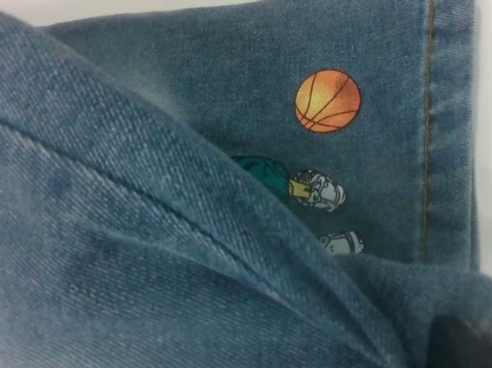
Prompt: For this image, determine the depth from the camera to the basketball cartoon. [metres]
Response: 0.25

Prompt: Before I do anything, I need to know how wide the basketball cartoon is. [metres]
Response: 0.03

